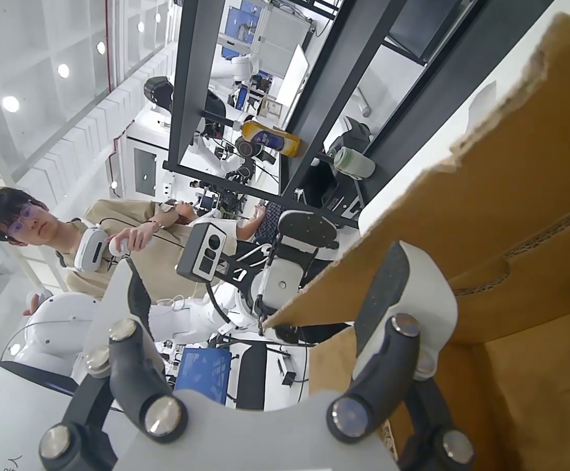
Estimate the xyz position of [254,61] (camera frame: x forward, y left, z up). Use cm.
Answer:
(141.3, 17.7, 99.7)

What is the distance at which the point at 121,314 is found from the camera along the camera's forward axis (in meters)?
0.084

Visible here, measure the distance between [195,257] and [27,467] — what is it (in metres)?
0.333

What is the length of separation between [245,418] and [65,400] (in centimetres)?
46.6

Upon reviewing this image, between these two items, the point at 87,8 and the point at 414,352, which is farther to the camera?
the point at 87,8

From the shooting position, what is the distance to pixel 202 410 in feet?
0.193

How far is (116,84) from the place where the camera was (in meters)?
4.230

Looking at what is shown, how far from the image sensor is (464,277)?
0.566ft

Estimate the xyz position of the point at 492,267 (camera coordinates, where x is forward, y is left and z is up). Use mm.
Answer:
(162, -133, -21)

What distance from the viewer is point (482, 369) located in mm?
279

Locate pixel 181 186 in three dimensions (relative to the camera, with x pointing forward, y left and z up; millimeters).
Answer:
(4579, 1948, 849)

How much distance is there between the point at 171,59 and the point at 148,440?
634.8 centimetres

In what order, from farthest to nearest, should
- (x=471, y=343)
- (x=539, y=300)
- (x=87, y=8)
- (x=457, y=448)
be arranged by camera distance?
(x=87, y=8) → (x=471, y=343) → (x=539, y=300) → (x=457, y=448)

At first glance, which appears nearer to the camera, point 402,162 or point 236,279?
point 236,279

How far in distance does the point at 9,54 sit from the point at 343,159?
14.084 ft

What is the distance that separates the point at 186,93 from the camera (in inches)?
20.81

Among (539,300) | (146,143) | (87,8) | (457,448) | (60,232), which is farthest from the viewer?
(146,143)

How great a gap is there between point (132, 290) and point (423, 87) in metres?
0.991

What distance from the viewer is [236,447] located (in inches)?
2.06

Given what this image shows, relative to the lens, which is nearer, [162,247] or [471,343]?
[471,343]

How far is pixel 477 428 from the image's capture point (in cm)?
23.7

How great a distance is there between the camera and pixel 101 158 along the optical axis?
4037mm

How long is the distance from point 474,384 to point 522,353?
0.059m
